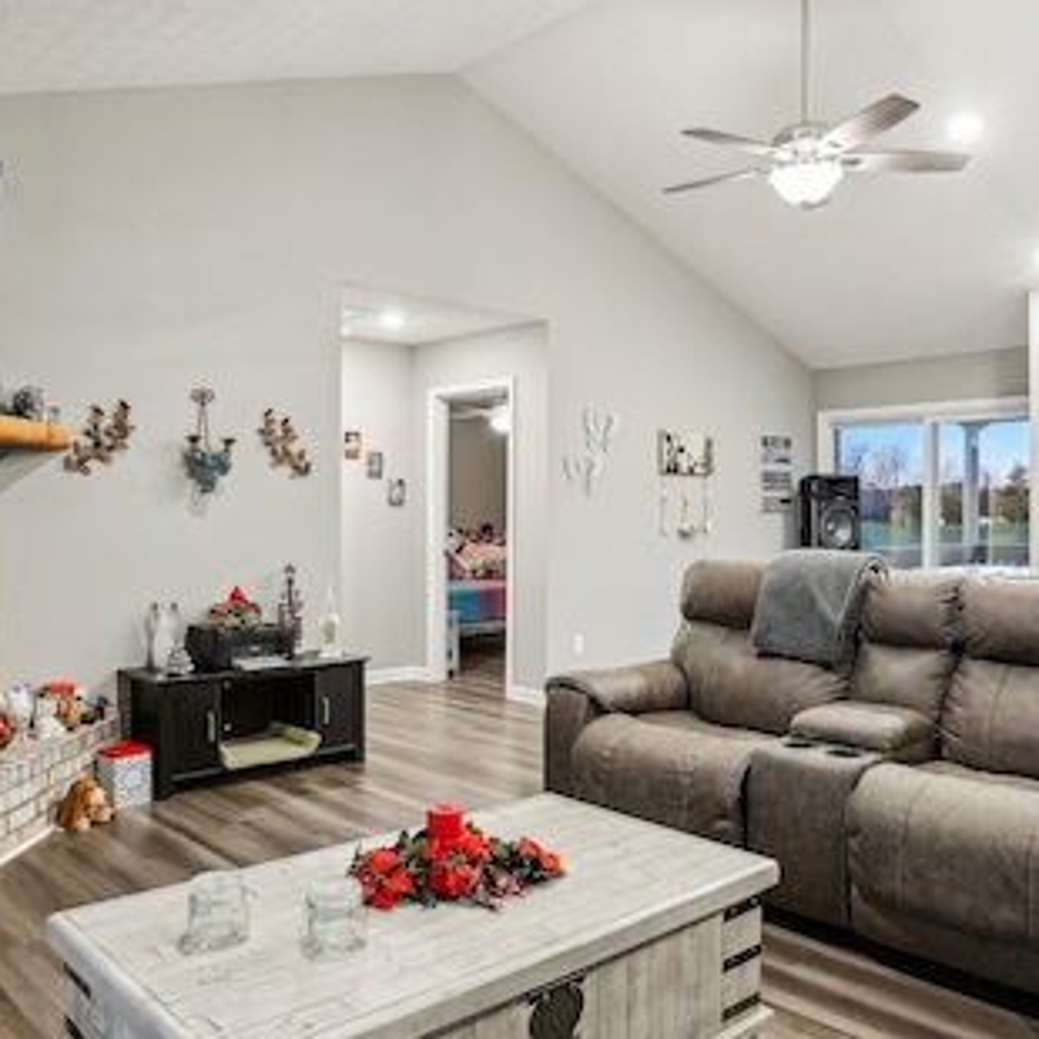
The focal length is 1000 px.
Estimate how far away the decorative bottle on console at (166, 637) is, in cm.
464.1
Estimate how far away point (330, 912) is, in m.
1.777
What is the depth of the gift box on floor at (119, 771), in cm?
422.7
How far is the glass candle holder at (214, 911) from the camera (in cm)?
180.1
